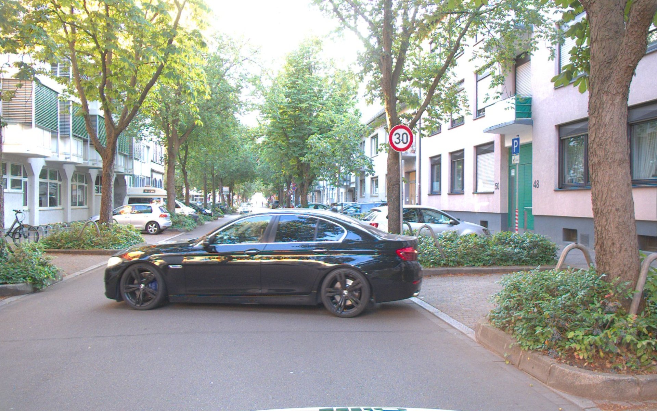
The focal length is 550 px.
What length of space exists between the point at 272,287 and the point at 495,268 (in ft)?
20.2

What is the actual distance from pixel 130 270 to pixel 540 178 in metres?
14.1

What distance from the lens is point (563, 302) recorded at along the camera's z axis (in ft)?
16.5

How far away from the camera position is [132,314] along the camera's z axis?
782 centimetres

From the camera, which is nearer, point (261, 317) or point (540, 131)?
point (261, 317)

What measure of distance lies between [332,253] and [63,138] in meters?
24.8

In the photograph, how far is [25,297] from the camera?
9.60m

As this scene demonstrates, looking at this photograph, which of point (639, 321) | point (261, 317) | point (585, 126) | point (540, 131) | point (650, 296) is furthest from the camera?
point (540, 131)

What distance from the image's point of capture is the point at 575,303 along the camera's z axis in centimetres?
532

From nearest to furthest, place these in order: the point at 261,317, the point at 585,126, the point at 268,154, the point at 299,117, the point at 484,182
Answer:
the point at 261,317 → the point at 585,126 → the point at 484,182 → the point at 299,117 → the point at 268,154

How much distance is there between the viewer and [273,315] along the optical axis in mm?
7520

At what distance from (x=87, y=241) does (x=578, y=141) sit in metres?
15.4

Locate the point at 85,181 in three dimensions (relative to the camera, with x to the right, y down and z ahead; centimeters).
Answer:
(-1578, -129, 3511)

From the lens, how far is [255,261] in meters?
7.71

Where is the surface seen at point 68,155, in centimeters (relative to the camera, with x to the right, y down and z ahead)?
(-1352, -228, 2818)

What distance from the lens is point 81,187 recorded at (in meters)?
35.8

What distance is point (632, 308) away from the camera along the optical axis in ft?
17.0

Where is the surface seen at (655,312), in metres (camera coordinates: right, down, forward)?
(2.88, 0.94, 4.94)

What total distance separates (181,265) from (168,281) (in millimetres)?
283

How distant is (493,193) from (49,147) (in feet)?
64.3

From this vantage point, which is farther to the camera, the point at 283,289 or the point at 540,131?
the point at 540,131

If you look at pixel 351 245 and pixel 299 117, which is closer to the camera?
pixel 351 245

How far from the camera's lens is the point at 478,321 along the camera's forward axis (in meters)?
7.31
